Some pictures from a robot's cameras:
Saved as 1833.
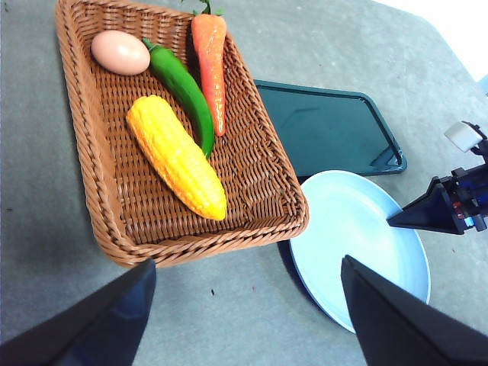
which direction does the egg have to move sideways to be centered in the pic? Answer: Right.
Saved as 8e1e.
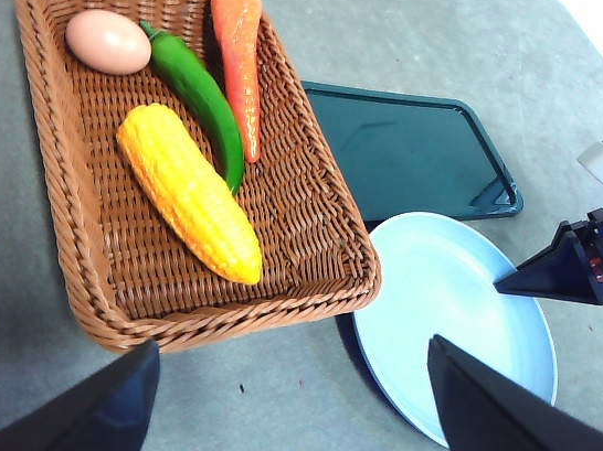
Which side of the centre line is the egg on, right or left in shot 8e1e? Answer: Left.
